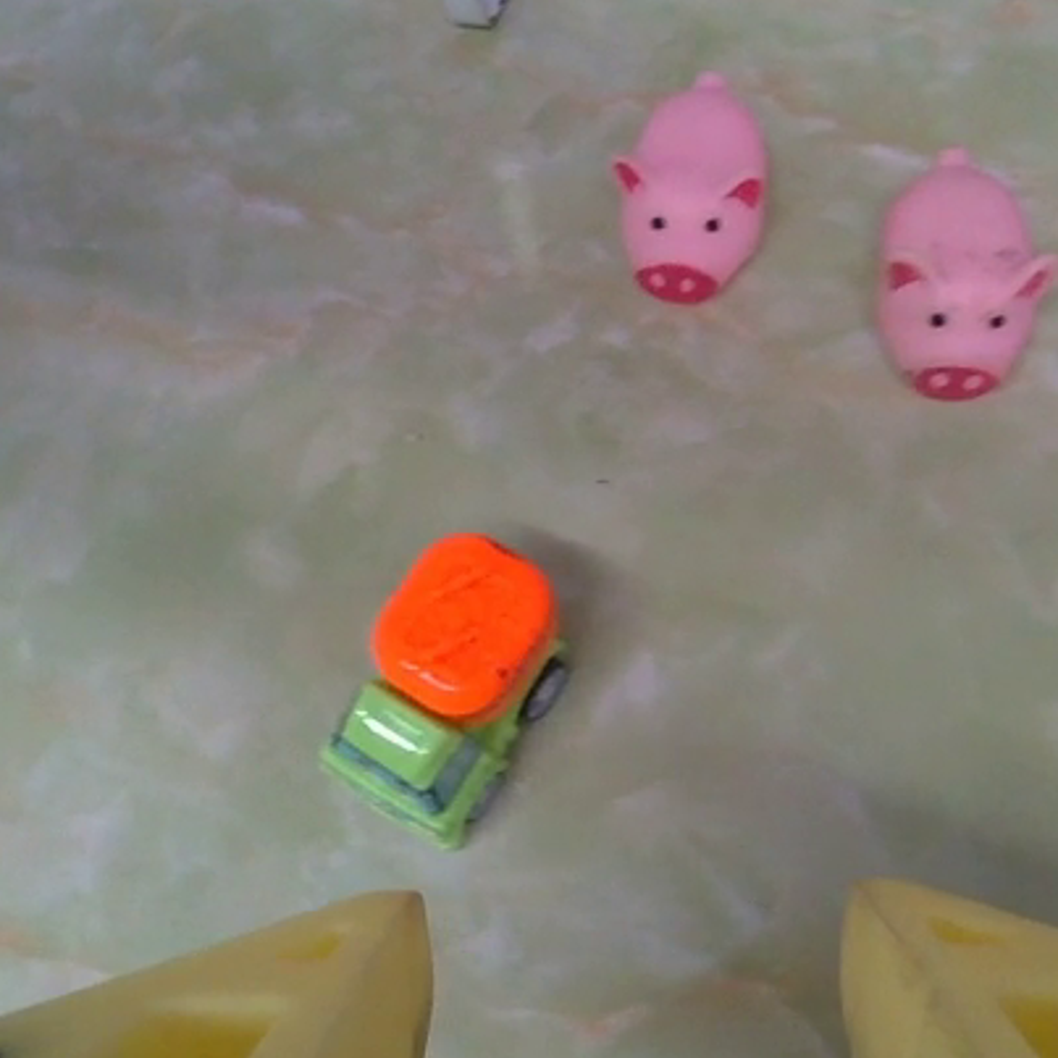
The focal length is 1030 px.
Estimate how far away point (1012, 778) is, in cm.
18.2
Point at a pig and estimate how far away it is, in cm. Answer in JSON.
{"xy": [697, 171], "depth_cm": 21.4}
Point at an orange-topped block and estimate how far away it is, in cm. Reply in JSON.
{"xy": [463, 626], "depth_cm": 16.6}
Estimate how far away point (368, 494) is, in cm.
21.9
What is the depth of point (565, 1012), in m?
0.173
